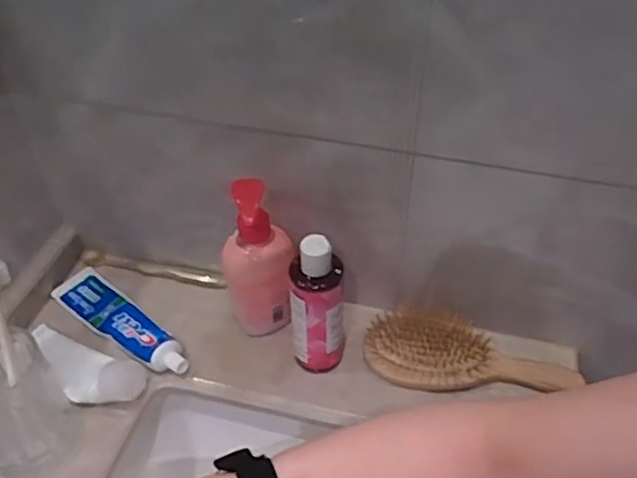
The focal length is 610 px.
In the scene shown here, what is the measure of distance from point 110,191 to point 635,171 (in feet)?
1.719

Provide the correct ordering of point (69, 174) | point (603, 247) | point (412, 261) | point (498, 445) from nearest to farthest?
point (498, 445) → point (603, 247) → point (412, 261) → point (69, 174)

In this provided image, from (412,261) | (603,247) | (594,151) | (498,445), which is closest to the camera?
(498,445)

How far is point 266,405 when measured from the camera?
60.6cm

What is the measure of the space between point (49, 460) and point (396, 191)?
394 mm

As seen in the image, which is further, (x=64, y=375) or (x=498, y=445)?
(x=64, y=375)

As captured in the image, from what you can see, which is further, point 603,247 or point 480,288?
point 480,288

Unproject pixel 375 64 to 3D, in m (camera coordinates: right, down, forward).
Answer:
(0.046, -0.140, 0.486)

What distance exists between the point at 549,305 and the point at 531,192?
145 mm

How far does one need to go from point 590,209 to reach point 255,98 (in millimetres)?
309

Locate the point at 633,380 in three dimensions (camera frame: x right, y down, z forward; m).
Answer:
(0.152, 0.069, 0.286)

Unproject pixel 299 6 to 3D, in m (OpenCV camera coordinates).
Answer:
(-0.015, -0.185, 0.487)

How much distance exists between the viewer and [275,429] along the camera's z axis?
0.643m

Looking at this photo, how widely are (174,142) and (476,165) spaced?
0.290m

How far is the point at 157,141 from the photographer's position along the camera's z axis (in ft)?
1.993

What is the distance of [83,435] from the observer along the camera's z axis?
0.589 m

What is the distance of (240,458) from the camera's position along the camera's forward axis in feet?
1.167

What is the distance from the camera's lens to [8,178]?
64.7 cm

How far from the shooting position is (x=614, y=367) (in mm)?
605

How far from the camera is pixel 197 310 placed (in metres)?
0.688

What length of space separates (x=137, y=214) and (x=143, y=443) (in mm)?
253

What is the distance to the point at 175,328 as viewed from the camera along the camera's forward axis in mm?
665

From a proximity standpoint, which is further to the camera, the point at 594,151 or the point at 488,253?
the point at 488,253
